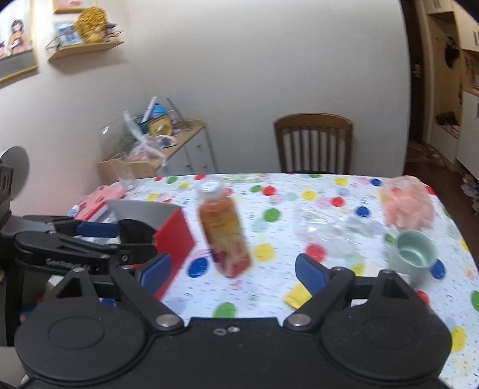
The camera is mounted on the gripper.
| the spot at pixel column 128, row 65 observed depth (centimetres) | 104 |
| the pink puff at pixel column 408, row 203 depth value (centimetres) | 34 |
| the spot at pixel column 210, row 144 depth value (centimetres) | 138 |
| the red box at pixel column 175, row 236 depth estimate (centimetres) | 42 |
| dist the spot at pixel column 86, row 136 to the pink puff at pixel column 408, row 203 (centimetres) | 119 |
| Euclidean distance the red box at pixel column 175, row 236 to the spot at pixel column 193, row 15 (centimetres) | 122 |
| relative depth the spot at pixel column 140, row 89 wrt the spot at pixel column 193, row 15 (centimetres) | 28 |
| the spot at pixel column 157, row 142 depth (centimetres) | 102 |
